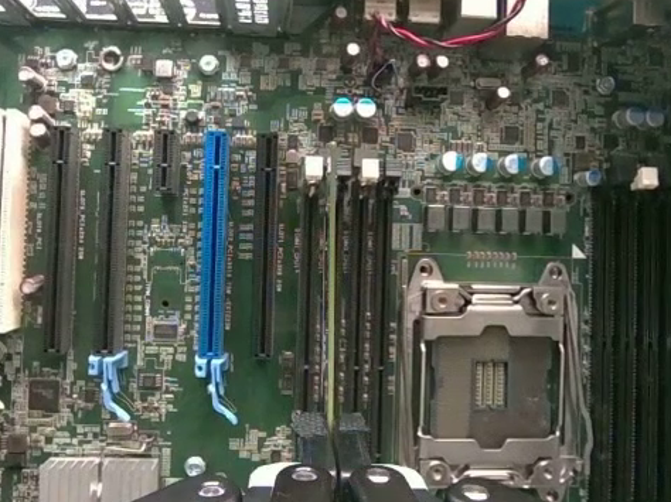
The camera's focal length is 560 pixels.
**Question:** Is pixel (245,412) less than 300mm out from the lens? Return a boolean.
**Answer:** True

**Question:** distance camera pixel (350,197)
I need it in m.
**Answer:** 0.230m

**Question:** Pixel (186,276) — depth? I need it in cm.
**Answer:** 22.6cm

